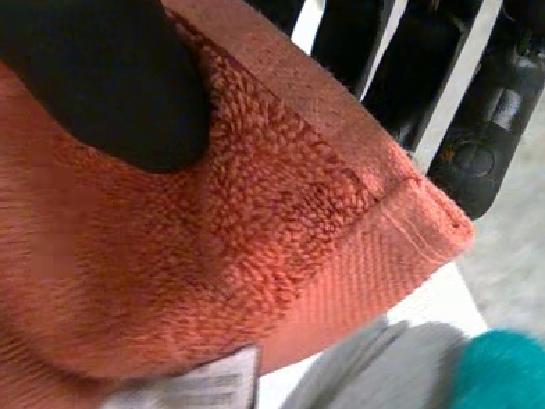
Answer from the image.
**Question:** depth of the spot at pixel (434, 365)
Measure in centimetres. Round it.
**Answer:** about 24 cm

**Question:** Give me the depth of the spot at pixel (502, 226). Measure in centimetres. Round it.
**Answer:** about 53 cm

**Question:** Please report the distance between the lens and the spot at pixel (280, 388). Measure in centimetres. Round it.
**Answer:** about 24 cm

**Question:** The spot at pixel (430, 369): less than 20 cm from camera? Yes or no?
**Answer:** no

